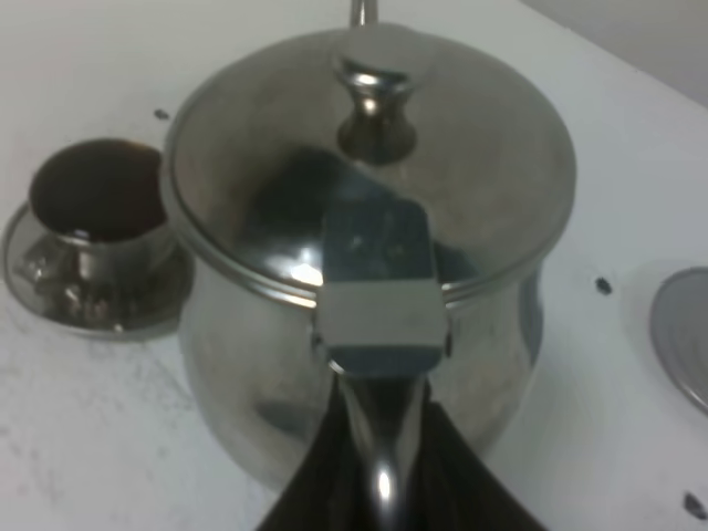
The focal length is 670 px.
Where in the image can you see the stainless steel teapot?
(256, 366)

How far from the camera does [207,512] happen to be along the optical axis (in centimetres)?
24.0

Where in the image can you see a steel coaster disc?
(686,333)

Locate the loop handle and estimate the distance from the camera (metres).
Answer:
(382,433), 0.087 metres

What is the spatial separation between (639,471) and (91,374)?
0.224 metres

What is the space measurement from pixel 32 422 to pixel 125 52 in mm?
236

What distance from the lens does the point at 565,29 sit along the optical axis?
0.490 meters

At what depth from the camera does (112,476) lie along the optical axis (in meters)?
0.093

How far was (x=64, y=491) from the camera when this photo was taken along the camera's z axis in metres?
0.238

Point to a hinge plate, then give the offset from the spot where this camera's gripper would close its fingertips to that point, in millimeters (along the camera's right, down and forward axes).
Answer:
[382, 292], offset (1, -26, -26)

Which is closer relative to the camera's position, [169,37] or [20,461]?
[20,461]

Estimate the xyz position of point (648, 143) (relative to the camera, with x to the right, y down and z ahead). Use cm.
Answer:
(17.9, -7.6, 41.7)

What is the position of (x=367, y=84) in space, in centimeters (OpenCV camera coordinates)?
(0.2, -3.4, 12.5)

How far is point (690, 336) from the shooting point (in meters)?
0.315

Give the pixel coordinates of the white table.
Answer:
[101,444]

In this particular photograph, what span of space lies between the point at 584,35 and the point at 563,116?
12.1 cm

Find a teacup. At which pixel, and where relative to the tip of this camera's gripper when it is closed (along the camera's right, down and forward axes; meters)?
[94, 194], offset (-0.107, -0.059, 0.150)

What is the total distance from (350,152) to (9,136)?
27.8cm

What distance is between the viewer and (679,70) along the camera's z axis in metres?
0.477

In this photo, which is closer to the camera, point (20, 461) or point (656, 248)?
point (20, 461)

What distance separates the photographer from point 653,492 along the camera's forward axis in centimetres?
9.4

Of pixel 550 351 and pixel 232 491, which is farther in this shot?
pixel 550 351

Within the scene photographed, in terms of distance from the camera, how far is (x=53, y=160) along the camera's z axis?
277mm
